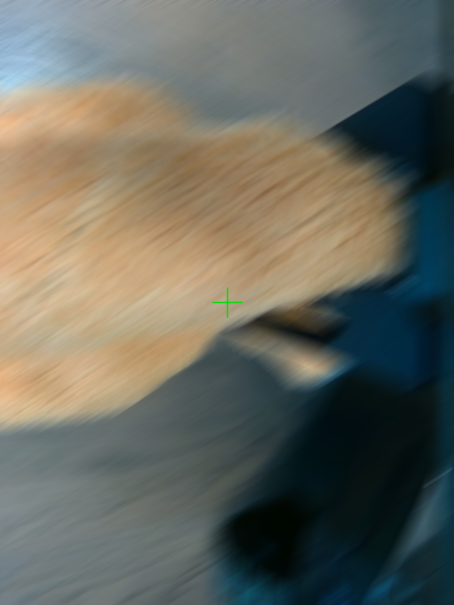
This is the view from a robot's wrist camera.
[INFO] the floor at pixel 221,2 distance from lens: 42.6 cm
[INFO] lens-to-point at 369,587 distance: 31.8 cm
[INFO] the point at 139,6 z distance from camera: 38.4 cm
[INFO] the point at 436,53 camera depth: 59.8 cm
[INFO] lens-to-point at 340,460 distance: 46.0 cm
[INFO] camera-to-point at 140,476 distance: 44.9 cm
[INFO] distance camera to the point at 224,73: 43.3 cm
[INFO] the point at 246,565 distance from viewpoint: 43.2 cm
